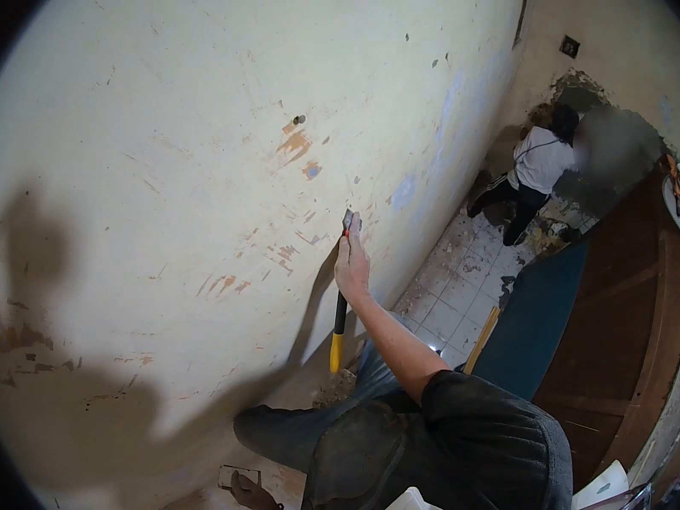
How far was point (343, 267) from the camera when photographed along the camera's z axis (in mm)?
481

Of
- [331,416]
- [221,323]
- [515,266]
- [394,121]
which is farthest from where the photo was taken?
[515,266]

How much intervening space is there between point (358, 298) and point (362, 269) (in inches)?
2.14

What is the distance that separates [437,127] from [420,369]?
0.61 metres

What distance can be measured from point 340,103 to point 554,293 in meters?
1.95

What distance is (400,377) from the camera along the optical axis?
40.9 cm

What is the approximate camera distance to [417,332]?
2.32m

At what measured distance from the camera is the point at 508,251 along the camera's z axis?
2510 millimetres

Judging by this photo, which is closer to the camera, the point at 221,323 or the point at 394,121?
the point at 221,323

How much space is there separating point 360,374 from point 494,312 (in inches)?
83.97

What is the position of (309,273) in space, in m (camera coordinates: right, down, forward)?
(-0.058, 0.035, 0.499)

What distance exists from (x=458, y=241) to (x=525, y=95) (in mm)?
1685

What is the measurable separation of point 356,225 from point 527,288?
6.879 feet

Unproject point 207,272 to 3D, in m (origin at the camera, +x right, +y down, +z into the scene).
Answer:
(-0.150, 0.019, 0.269)

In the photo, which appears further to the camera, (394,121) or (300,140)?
(394,121)

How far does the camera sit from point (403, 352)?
411 mm

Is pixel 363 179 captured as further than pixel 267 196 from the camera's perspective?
Yes

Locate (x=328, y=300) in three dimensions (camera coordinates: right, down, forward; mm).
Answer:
(-32, 122, 696)

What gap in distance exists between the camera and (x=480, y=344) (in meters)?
2.14

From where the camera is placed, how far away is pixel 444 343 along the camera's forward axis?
2.26 meters

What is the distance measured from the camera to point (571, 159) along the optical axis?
126.8cm

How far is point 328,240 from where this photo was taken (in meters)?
0.48

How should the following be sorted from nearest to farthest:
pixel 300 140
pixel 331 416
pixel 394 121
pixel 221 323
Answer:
pixel 300 140
pixel 221 323
pixel 394 121
pixel 331 416
